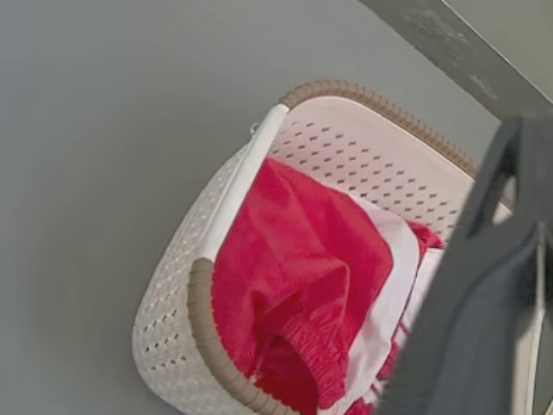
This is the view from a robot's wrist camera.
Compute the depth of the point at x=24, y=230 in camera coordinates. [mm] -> 514 millimeters.
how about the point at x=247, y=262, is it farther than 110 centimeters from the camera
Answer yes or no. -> No.
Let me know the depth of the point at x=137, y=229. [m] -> 0.549 meters.
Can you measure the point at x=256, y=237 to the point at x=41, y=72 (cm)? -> 20.0 centimeters.
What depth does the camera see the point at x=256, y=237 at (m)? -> 0.482 meters.
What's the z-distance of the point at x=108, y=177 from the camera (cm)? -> 55.0 centimeters.
